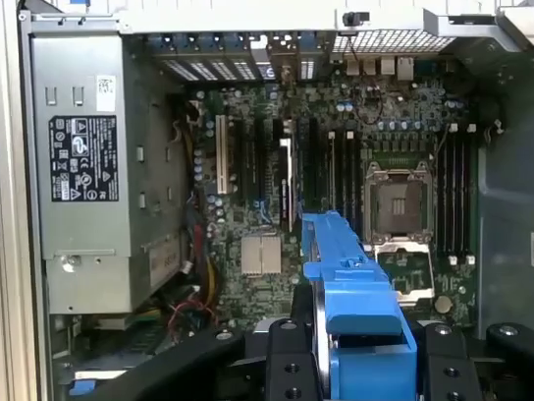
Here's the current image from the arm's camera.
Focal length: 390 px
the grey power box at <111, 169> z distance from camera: 0.290 metres
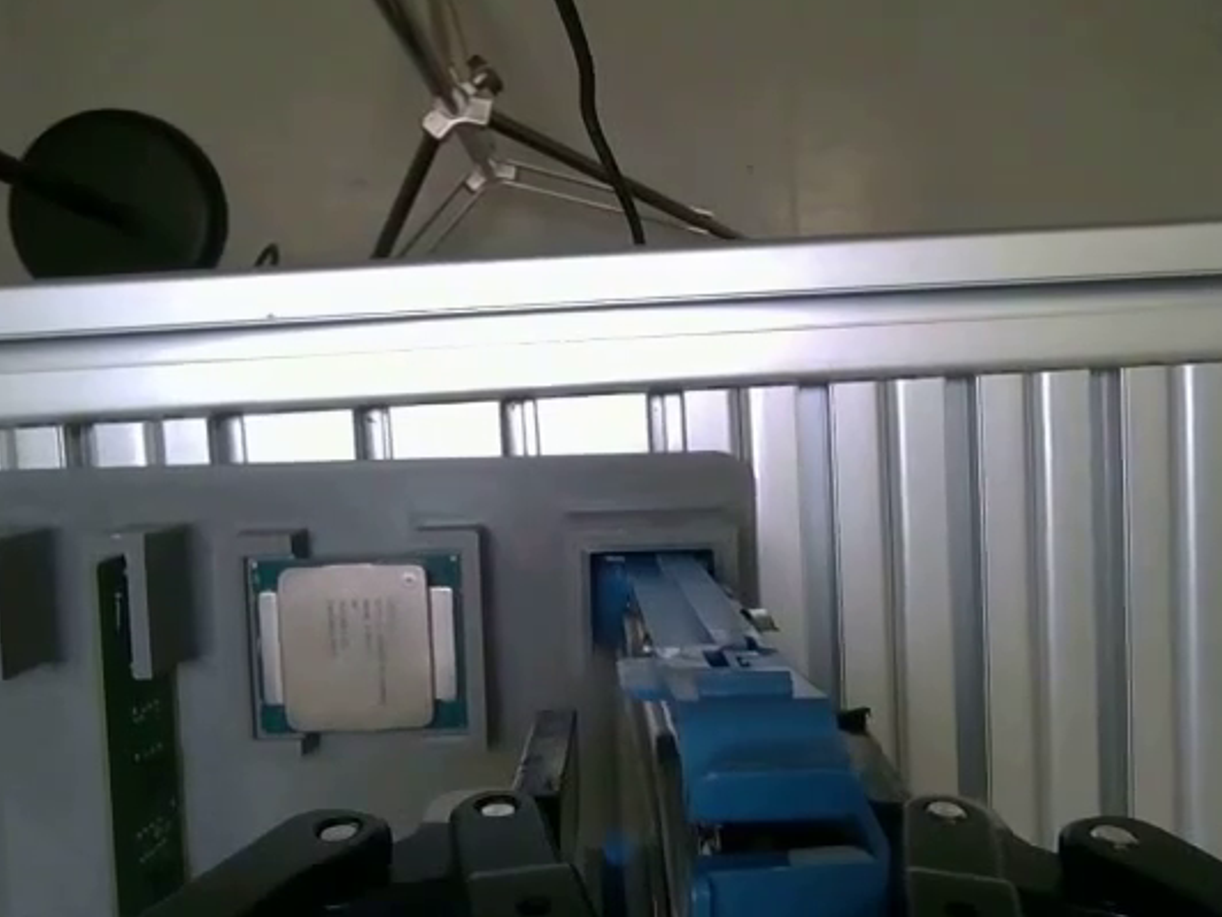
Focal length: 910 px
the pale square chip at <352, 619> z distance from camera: 0.223 metres
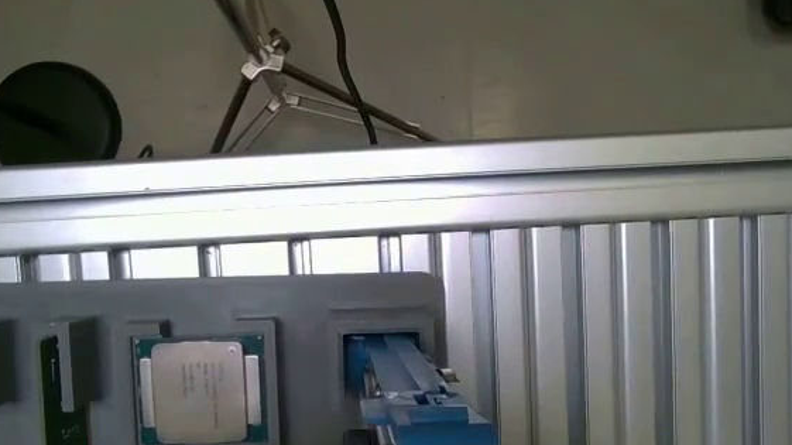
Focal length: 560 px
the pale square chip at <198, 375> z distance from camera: 0.222 metres
